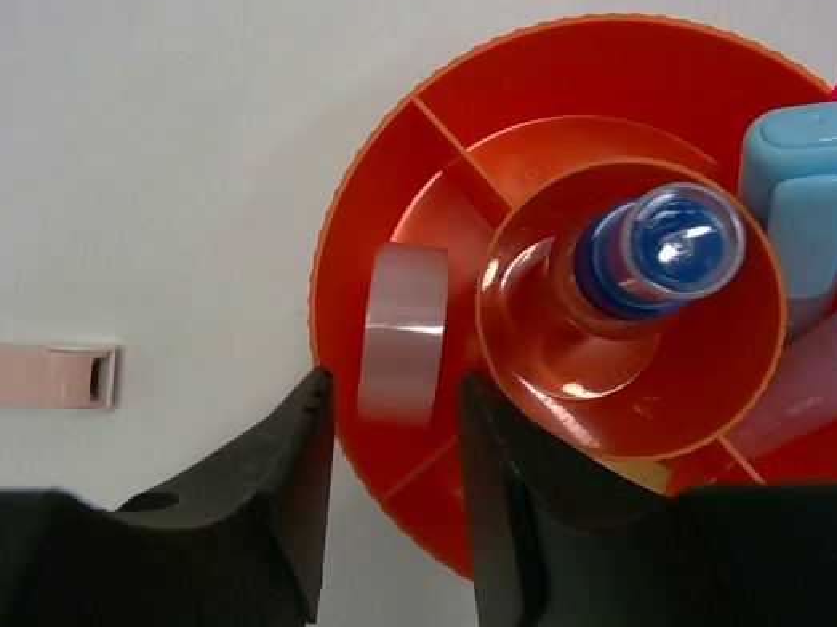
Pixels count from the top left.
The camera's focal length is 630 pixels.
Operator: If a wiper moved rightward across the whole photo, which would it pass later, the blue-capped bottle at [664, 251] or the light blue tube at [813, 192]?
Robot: The light blue tube
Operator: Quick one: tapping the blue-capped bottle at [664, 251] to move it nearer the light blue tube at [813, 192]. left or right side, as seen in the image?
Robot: Left
